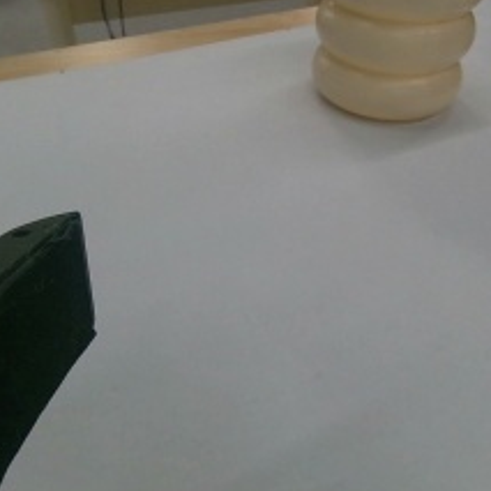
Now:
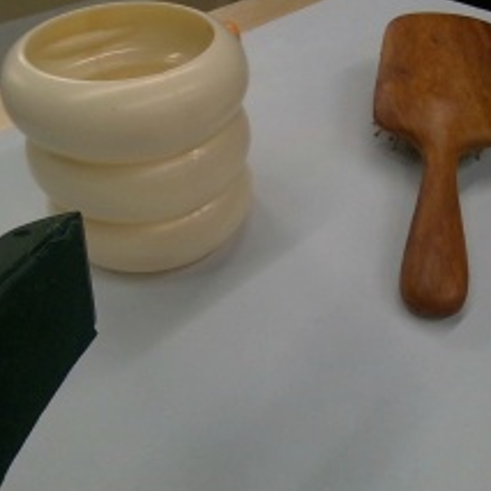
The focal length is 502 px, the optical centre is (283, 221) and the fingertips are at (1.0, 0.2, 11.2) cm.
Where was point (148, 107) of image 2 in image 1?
out of view
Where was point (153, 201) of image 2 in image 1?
[396, 58]
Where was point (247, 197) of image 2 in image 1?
[455, 88]
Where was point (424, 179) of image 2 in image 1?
out of view
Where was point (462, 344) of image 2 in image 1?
out of view
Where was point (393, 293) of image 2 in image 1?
out of view
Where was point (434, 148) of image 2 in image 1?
out of view
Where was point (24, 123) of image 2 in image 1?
out of view
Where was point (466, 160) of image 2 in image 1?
out of view
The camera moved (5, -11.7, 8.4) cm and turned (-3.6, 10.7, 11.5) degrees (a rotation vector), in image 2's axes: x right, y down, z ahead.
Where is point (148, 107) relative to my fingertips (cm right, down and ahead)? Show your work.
Match in image 1: out of view, so can't triangulate
Depth by eye ≈ 18.5 cm
Right of the camera = (x − centre x) × depth ÷ focal length = (148 − 283) × 18.5 ÷ 502 = -5.0 cm
Down from the camera = (y − centre y) × depth ÷ focal length = (107 − 221) × 18.5 ÷ 502 = -4.2 cm
From the fingertips = (right, down, depth) − fingertips = (-5.0, -4.2, 18.5) − (1.0, 0.2, 11.2) = (-6.0, -4.4, 7.3) cm
Is that point where the fingertips would close? no
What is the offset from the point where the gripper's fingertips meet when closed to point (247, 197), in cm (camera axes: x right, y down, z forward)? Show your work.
Match in image 1: (455, 88)
Lens distortion: small
With the camera's turn undone = (455, 88) rotated by (3.6, -10.7, -11.5) degrees = (326, 38)
Shift in y = 38 − 197 = -159 px
Pixels from centre = 38 − 221 = -183 px
Depth = (focal length × move down − pixels from centre × move ahead) ÷ shift = (502 × (-11.7) − (-183) × 8.4) ÷ (-159) = (-5873.4 − (-1537.2)) ÷ (-159) = -4336.2 ÷ (-159) = 27.3 cm
Right of the camera = (x − centre x) × depth ÷ focal length = (247 − 283) × 27.3 ÷ 502 = -2.0 cm
Down from the camera = (y − centre y) × depth ÷ focal length = (197 − 221) × 27.3 ÷ 502 = -1.3 cm
From the fingertips = (right, down, depth) − fingertips = (-2.0, -1.3, 27.3) − (1.0, 0.2, 11.2) = (-3.0, -1.5, 16.1) cm
Is that point where the fingertips would close? no
